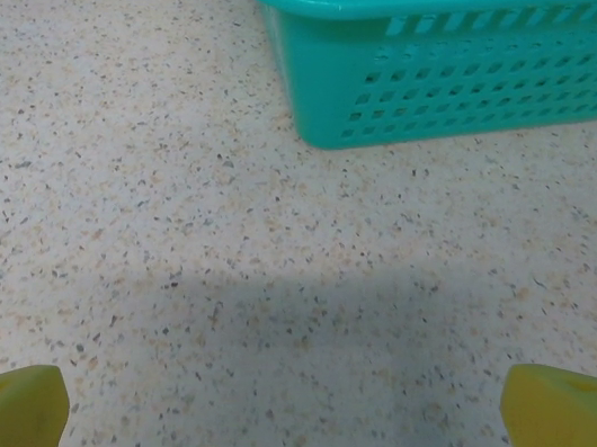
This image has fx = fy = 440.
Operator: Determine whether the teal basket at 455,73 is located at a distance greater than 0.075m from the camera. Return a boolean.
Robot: True
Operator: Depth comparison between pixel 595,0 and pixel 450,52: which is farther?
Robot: Pixel 450,52
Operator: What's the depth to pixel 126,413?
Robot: 0.155m
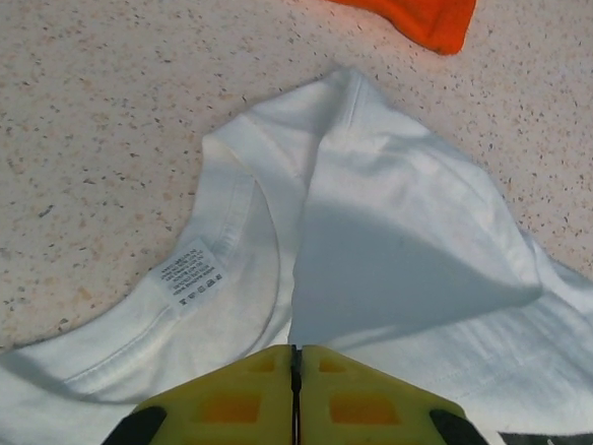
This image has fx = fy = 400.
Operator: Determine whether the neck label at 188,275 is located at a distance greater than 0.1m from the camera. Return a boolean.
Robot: True
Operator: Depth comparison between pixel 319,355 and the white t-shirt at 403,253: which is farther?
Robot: The white t-shirt at 403,253
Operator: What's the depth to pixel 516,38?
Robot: 0.299m
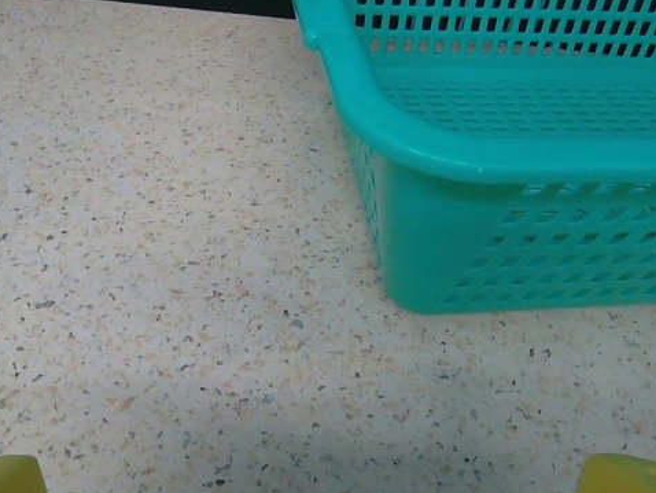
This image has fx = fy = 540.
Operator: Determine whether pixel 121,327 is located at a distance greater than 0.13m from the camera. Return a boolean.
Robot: True
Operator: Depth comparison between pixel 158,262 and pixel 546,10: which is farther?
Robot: Pixel 546,10
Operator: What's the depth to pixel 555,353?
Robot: 0.218m
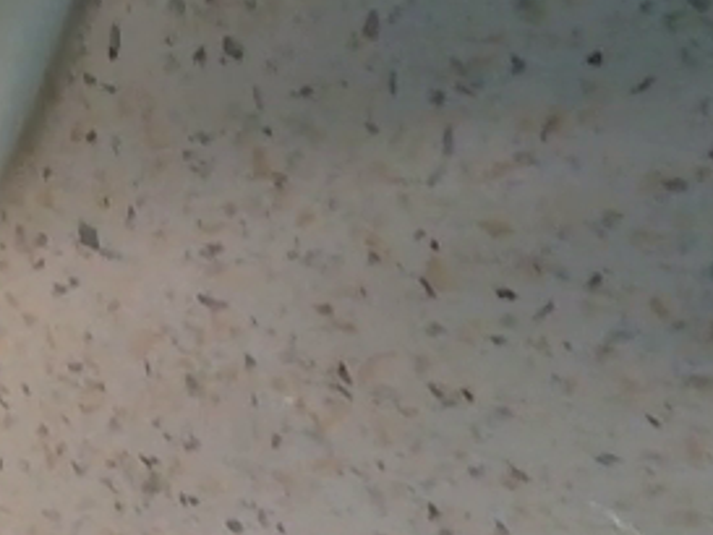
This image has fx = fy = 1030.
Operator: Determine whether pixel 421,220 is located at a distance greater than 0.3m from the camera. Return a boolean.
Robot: False
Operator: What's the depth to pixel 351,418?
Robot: 0.141m
